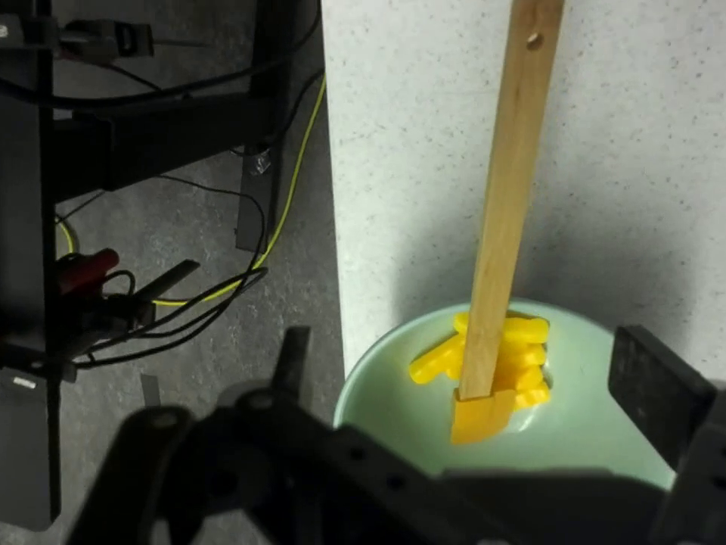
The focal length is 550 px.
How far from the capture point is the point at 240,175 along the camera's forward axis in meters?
1.148

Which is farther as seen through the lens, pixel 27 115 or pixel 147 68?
pixel 147 68

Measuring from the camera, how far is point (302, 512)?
0.097m

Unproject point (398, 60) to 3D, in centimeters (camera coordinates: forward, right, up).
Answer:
(31.0, 1.9, 11.8)

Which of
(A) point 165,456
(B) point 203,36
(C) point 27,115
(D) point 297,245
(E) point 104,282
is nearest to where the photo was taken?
(A) point 165,456

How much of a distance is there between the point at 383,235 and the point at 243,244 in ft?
2.912

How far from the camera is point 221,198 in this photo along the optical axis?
3.860ft

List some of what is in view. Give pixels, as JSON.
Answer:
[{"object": "ladle", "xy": [504, 204]}]

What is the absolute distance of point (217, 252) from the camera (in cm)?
122.6

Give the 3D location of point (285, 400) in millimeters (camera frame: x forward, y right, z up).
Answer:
(117, -16, -27)

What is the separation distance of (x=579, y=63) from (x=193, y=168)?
3.245 ft

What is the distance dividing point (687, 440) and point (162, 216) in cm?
121.8

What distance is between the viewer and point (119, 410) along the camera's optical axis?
4.886ft

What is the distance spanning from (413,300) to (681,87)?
0.610 ft

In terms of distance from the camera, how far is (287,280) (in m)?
1.263

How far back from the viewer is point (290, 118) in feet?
3.551

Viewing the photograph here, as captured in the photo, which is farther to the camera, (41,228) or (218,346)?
(218,346)

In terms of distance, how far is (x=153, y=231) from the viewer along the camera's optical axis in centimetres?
123.7
